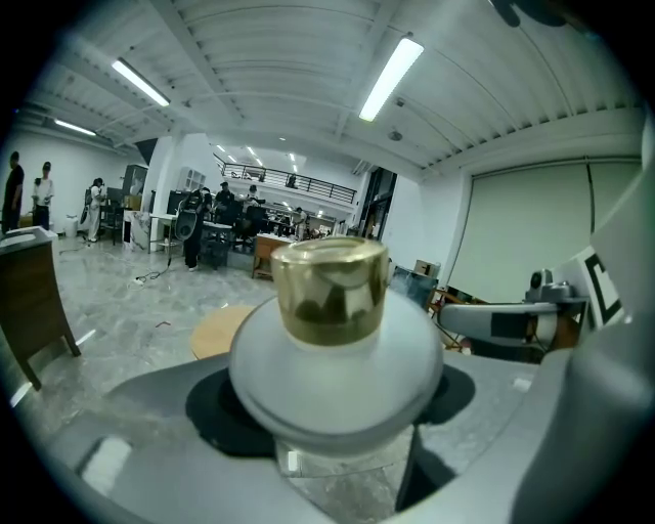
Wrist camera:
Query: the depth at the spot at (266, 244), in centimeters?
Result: 224.8 centimeters
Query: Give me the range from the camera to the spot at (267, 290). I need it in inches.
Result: 83.7 inches
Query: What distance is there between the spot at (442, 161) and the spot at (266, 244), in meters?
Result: 3.211 meters
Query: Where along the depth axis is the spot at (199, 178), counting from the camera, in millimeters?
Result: 3423 millimeters
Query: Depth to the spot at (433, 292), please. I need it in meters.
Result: 1.883 meters
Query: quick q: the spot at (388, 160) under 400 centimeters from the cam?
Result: Yes
